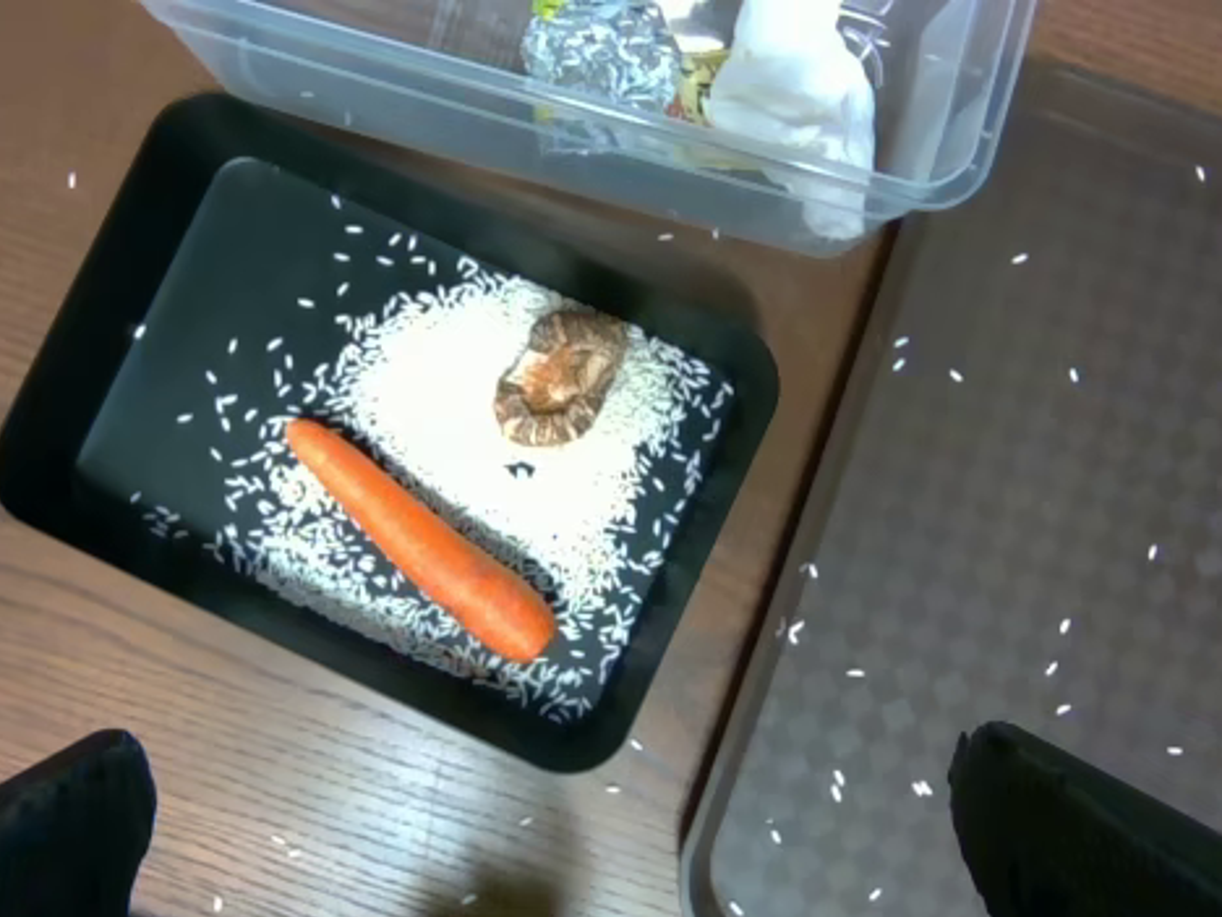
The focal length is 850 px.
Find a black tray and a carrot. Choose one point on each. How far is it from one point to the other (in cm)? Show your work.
Black tray: at (215, 134), depth ≈ 36.2 cm
Carrot: at (463, 578), depth ≈ 33.8 cm
Difference in the image plane ≈ 21.7 cm
Depth difference = 36.2 − 33.8 = 2.4 cm
Distance = √(difference in the image plane² + depth difference²) = √(21.7² + 2.4²) = 21.8 cm
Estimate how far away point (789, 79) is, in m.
0.345
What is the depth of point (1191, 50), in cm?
37.6
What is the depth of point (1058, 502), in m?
0.362
